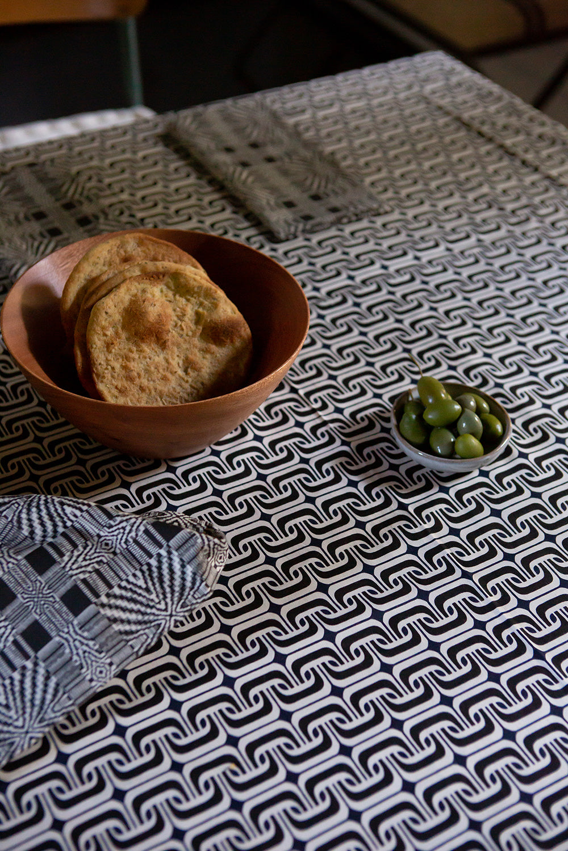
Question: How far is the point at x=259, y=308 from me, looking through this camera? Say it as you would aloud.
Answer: forty inches

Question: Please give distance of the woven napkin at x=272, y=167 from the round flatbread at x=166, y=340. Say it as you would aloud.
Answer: eighteen inches

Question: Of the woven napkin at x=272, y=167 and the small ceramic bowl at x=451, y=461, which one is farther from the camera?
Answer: the woven napkin

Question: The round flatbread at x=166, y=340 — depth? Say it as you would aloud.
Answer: thirty-six inches

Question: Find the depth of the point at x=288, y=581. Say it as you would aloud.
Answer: thirty-five inches

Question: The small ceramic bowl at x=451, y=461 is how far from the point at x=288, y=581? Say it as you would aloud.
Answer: six inches

